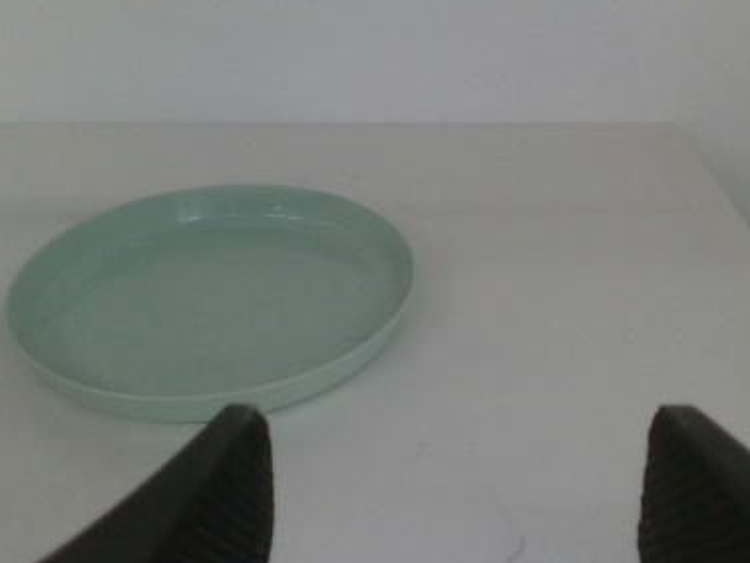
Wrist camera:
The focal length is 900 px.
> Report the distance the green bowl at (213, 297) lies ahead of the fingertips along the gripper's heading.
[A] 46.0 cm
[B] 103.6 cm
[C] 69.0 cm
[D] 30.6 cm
D
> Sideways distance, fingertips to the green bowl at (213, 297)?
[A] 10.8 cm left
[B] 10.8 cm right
A
